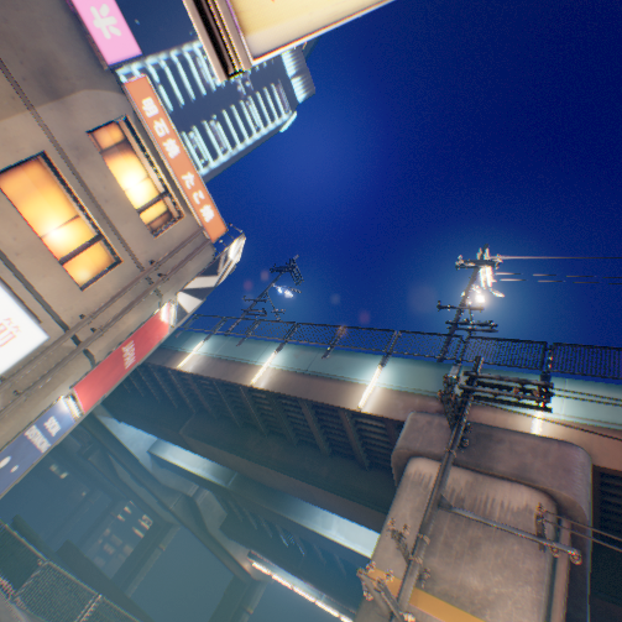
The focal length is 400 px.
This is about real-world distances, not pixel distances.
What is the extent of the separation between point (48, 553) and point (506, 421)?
2734cm

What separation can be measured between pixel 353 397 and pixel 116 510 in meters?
65.8

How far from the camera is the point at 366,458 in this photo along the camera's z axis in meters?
15.4

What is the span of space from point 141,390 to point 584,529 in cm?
2290

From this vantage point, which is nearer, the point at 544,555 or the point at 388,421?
the point at 544,555

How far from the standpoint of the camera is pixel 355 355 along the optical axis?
15.4 meters

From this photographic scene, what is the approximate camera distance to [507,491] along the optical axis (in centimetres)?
905

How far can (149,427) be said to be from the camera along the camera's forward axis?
78.6 ft

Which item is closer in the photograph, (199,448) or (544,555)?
(544,555)

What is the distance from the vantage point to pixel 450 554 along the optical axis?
8.48 m

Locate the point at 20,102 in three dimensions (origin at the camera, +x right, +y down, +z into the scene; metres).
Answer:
(-7.74, -5.55, 10.09)

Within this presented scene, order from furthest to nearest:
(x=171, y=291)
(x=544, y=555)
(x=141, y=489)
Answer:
(x=141, y=489)
(x=171, y=291)
(x=544, y=555)

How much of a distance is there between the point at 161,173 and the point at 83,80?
3.37m

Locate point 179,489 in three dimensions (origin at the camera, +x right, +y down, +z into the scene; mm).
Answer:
(-10441, 14066, 31388)

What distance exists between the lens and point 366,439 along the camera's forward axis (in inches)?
579

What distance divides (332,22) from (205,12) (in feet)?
4.81

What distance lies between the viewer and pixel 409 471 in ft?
33.7

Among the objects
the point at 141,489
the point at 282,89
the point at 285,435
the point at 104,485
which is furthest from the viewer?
the point at 104,485

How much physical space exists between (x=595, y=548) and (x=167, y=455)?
24.6 m

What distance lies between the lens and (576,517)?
28.4 feet

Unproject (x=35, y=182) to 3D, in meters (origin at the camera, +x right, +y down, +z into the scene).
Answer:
(-7.92, -3.68, 10.96)

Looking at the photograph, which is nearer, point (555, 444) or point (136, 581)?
point (555, 444)

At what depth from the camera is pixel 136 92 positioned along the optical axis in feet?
41.0
